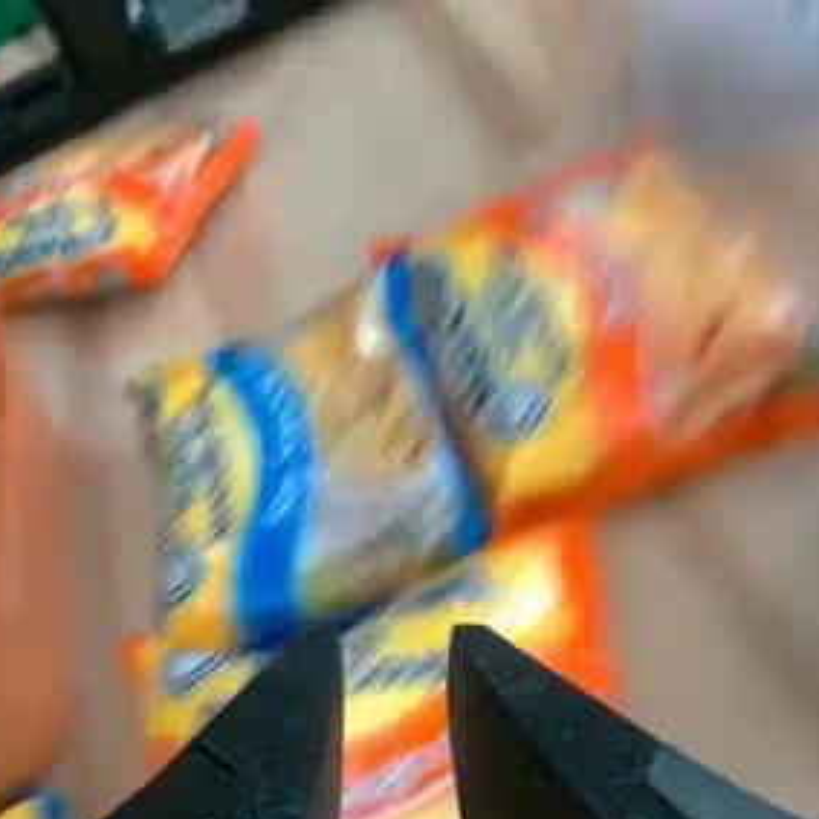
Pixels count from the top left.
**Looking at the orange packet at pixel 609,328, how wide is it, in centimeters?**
About 10.7 cm.

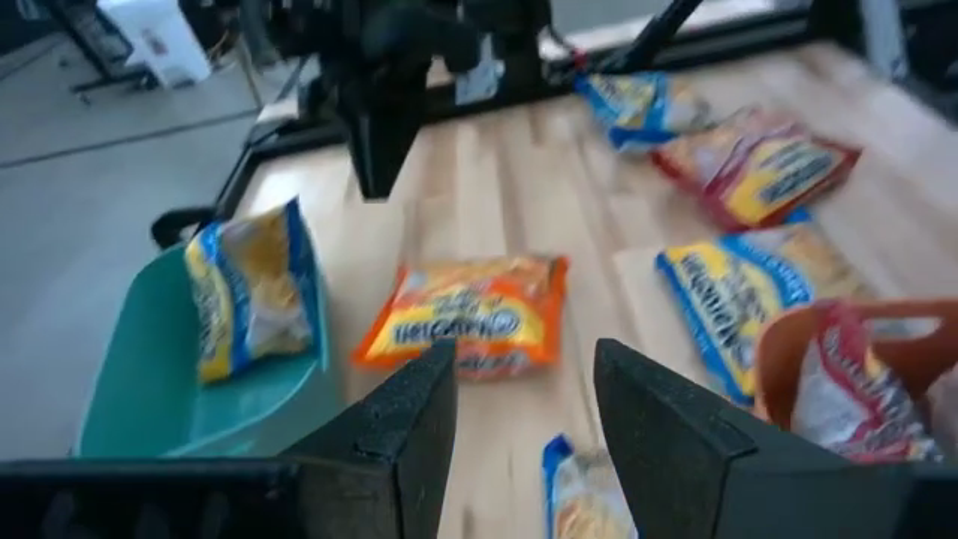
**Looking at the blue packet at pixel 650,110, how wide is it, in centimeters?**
About 11.1 cm.

